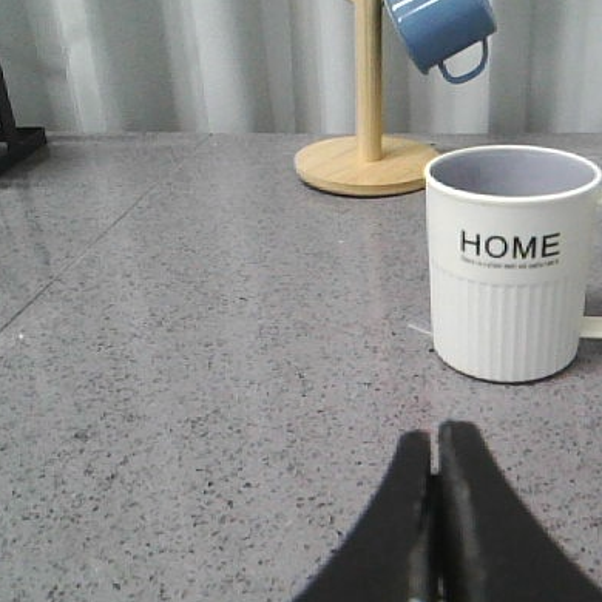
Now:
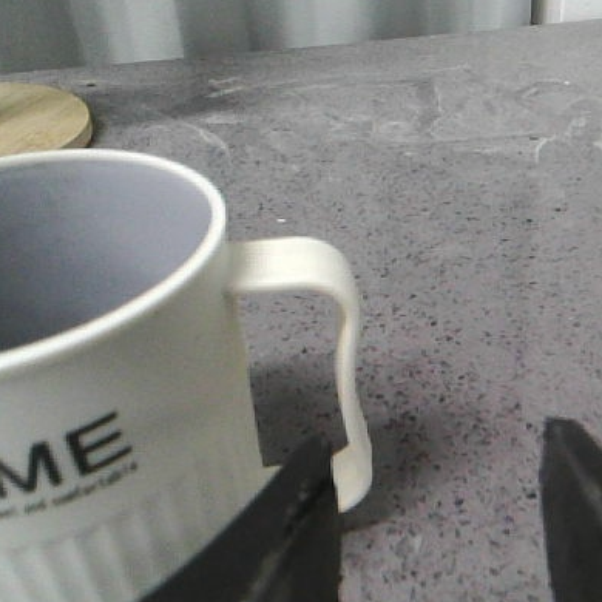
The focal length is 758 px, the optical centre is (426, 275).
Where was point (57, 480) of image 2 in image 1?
[533, 256]
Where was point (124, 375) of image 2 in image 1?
[567, 217]
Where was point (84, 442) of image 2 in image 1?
[547, 241]
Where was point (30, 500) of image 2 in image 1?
[521, 262]
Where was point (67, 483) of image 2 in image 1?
[536, 258]
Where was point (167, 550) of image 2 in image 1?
[555, 310]
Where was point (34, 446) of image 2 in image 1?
[532, 238]
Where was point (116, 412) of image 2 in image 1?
[559, 233]
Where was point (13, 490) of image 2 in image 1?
[518, 255]
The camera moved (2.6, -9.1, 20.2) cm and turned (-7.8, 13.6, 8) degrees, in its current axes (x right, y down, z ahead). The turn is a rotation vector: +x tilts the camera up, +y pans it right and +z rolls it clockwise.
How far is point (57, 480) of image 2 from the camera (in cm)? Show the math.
In image 1: (533, 256)
Lens distortion: small
With the camera's turn undone = (533, 256) rotated by (7.8, -13.6, -8) degrees = (342, 150)
Parallax in y = 150 - 480 = -330 px
Pixels from centre = 150 - 275 = -125 px
Depth = (focal length * move down - pixels from centre * move ahead) / parallax = (758 * (-9.1) - (-125) * 20.2) / (-330) = (-6897.8 - (-2525)) / (-330) = -4372.8 / (-330) = 13.3 cm
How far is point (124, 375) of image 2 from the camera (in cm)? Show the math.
In image 1: (567, 217)
Lens distortion: small
With the camera's turn undone = (567, 217) rotated by (7.8, -13.6, -8) degrees = (370, 106)
Parallax in y = 106 - 375 = -269 px
Pixels from centre = 106 - 275 = -169 px
Depth = (focal length * move down - pixels from centre * move ahead) / parallax = (758 * (-9.1) - (-169) * 20.2) / (-269) = (-6897.8 - (-3413.8)) / (-269) = -3484 / (-269) = 13.0 cm
